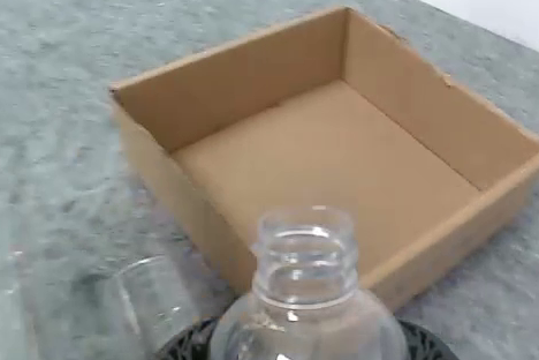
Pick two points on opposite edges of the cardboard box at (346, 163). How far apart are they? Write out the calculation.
Physical size ≈ 16.0 cm
Edges: (245, 39), (439, 276)
Size in the image = sqrt((439 - 245)^2 + (276 - 39)^2) = 306 px
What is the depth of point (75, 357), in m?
0.215
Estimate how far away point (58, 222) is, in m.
0.252
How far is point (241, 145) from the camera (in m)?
0.295
